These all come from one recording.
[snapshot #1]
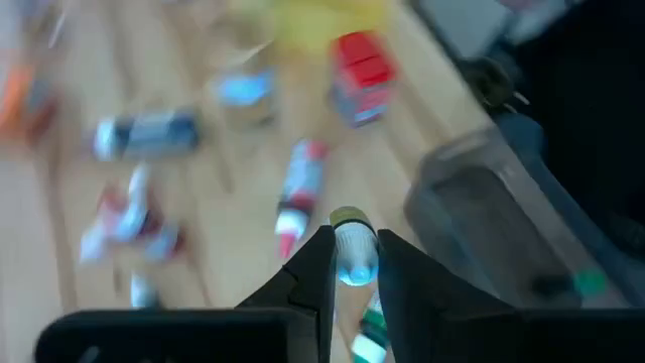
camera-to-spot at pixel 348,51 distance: 32.5 centimeters
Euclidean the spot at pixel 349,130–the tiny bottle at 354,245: 29.0 centimeters
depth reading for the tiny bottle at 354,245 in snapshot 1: 10.7 centimeters
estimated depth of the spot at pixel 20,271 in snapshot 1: 29.5 centimeters
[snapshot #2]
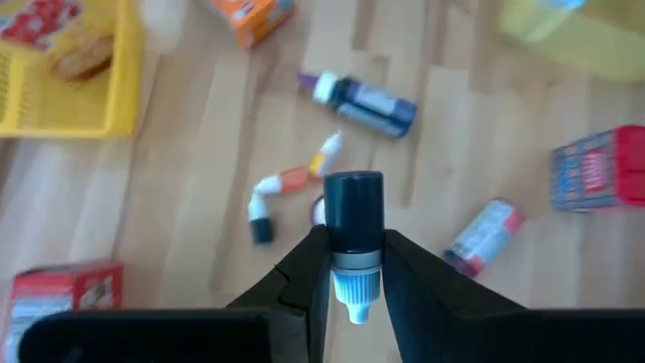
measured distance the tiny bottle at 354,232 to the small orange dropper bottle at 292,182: 21.4 centimeters
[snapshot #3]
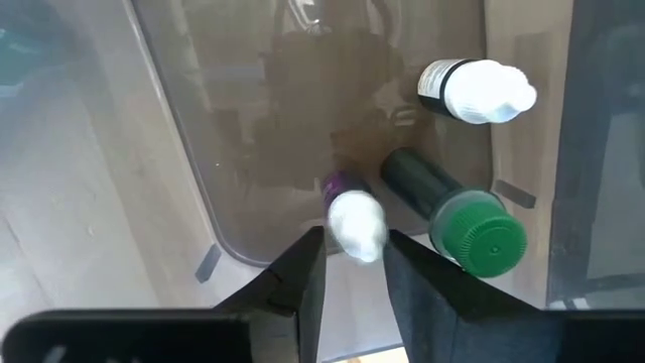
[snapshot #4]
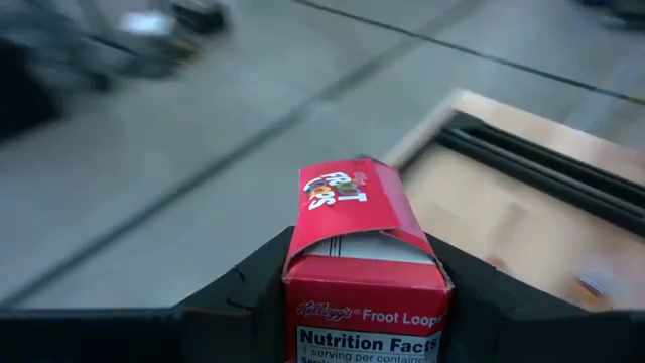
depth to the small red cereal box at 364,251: 8.0 centimeters
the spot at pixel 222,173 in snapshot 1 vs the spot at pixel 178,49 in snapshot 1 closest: the spot at pixel 222,173 in snapshot 1
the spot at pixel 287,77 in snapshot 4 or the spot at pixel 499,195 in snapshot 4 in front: the spot at pixel 499,195 in snapshot 4
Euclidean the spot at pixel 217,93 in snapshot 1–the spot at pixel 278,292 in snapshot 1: 37.1 centimeters
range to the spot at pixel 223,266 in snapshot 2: 30.5 centimeters
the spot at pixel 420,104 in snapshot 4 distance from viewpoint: 206.7 centimeters
